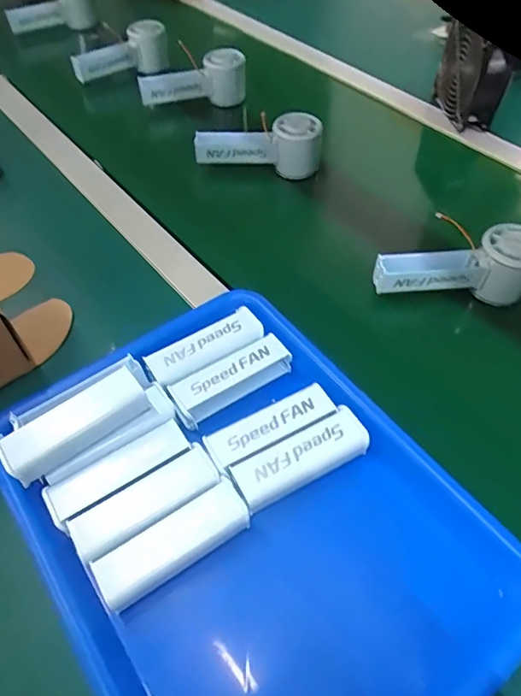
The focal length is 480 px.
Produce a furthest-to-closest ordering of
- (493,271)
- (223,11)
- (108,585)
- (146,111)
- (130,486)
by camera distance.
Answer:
(223,11) > (146,111) > (493,271) > (130,486) > (108,585)

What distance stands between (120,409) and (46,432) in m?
0.052

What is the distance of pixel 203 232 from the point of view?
0.683 meters

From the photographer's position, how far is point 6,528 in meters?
0.482

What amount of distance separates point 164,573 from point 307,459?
0.396 ft

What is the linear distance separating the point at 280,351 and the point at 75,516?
19.4 centimetres

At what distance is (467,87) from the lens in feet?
2.006

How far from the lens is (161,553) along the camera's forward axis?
1.011ft

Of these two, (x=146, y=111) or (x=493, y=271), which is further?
(x=146, y=111)

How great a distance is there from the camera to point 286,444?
0.351 meters

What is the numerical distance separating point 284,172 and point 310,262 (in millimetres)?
273

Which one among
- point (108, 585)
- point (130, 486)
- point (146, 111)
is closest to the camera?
point (108, 585)

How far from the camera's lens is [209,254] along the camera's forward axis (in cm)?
70.8

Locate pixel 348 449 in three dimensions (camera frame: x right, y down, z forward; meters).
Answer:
(0.064, 0.074, 0.353)

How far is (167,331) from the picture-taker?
1.383 ft

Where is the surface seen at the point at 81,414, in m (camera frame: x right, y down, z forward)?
(-0.126, 0.047, 0.343)

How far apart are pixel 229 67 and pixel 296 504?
584 mm

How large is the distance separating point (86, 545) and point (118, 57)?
0.707 metres

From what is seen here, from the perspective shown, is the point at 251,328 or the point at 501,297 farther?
the point at 501,297

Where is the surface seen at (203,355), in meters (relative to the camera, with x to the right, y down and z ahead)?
(-0.047, 0.006, 0.404)

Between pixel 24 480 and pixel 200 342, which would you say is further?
pixel 200 342

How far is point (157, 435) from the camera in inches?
13.96

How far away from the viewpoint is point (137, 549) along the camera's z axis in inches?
12.19
